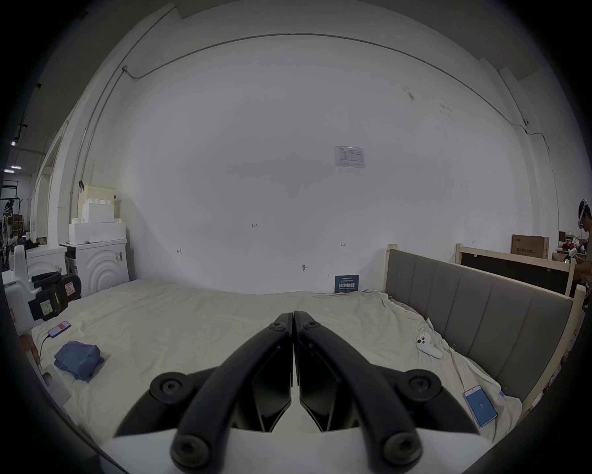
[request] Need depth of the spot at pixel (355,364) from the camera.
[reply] About 5.3 cm.
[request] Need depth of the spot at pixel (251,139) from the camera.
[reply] About 113.5 cm.
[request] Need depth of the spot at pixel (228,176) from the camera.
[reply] About 115.1 cm.
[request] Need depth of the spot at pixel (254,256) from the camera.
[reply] About 118.3 cm.
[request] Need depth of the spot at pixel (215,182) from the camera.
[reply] About 115.3 cm.
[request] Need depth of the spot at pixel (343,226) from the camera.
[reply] About 117.6 cm.
